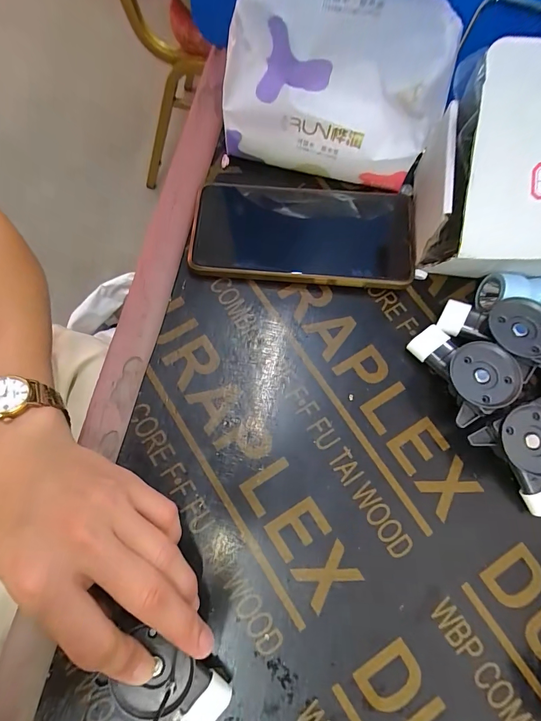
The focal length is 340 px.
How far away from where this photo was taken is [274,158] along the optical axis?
0.945 feet

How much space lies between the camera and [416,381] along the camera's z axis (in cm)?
25.0

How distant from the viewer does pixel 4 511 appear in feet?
0.47

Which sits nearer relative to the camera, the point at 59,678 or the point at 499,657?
the point at 59,678

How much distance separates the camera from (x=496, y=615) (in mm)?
206

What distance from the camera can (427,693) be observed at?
0.19m

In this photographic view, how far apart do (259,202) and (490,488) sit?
31.7 centimetres

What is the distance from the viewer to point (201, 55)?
0.79 metres

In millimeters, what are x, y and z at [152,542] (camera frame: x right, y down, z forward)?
(-60, 93, 162)

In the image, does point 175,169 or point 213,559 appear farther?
point 175,169

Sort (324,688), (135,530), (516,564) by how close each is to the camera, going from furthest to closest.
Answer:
(516,564) → (324,688) → (135,530)

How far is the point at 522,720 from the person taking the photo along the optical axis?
189 millimetres

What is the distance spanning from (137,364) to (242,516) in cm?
12.4

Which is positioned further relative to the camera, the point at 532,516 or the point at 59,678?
the point at 532,516

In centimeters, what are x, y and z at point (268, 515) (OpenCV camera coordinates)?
(-0.2, 10.0, 21.2)

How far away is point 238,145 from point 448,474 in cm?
28.9

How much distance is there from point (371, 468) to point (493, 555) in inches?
3.55

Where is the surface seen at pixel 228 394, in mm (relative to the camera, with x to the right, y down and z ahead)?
(-30, 25, 235)

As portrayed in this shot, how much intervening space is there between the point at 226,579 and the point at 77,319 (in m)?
0.51

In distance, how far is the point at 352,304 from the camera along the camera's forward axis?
0.876 ft

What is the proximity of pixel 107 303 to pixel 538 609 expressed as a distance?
62.5 centimetres

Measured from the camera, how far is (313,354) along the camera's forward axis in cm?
25.1

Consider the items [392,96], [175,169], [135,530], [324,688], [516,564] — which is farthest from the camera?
[175,169]
